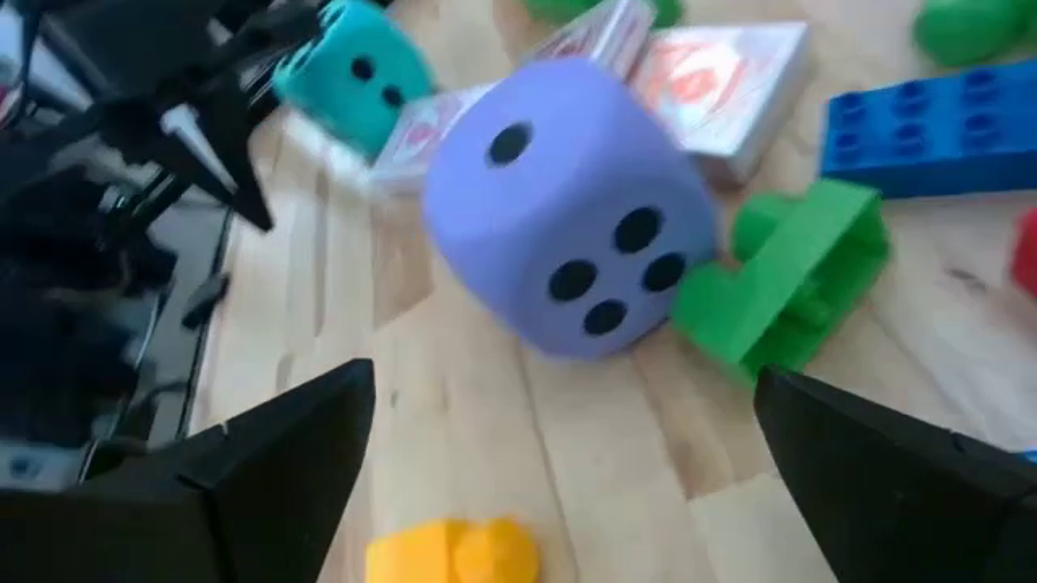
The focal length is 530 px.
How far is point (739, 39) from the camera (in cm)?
22.0
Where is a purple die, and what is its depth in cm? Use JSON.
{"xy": [566, 211], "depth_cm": 15.1}
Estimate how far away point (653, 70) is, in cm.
24.2
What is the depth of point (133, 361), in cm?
137.7
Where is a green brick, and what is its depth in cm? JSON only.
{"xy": [796, 284], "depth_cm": 14.8}
